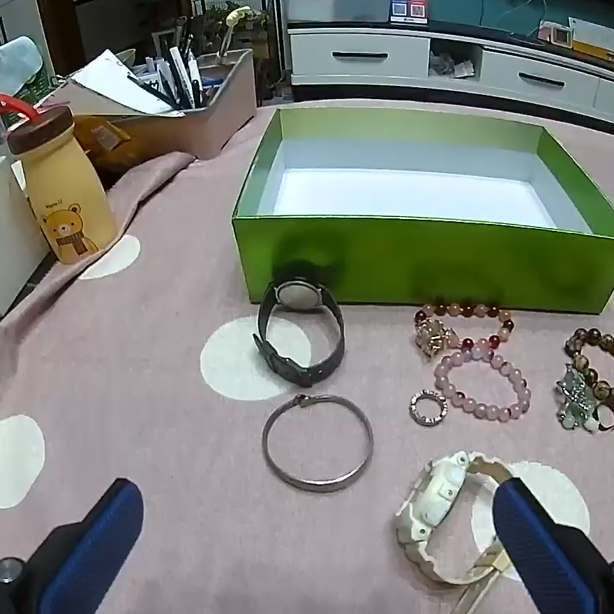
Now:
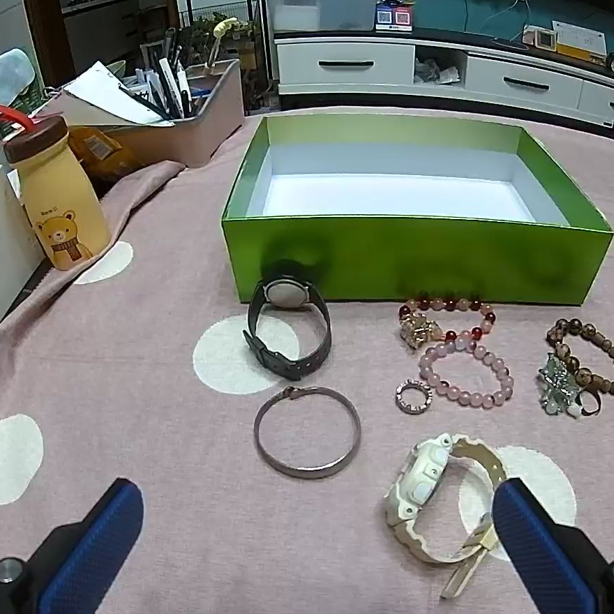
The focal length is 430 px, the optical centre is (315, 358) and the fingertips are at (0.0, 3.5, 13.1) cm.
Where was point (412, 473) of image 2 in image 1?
[427, 493]
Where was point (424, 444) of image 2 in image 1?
[439, 462]
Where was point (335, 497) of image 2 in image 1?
[344, 512]
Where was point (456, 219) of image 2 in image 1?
[475, 223]
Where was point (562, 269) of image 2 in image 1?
[582, 277]
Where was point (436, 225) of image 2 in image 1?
[454, 229]
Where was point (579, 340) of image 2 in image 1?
[598, 351]
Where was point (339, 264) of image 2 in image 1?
[353, 266]
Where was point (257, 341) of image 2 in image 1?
[267, 345]
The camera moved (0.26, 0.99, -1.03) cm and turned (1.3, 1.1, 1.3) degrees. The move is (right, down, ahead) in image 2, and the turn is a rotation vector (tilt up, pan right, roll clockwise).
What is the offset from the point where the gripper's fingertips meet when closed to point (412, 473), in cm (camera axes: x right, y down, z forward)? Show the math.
Match in image 1: (427, 493)
Lens distortion: too large to triangulate
Estimated depth: about 18.3 cm
Right of the camera: about 4.3 cm
Down from the camera: about 5.1 cm
Offset = (right, down, depth) - fingertips = (4.3, 5.1, 18.3) - (0.0, 3.5, 13.1) = (4.3, 1.6, 5.2) cm
Between the fingers? no
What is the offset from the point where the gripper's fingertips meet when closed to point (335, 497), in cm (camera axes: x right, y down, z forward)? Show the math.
Match in image 1: (344, 512)
Lens distortion: too large to triangulate
Estimated depth: about 21.7 cm
Right of the camera: about 1.0 cm
Down from the camera: about 7.3 cm
Offset = (right, down, depth) - fingertips = (1.0, 7.3, 21.7) - (0.0, 3.5, 13.1) = (1.0, 3.8, 8.6) cm
Between the fingers? no
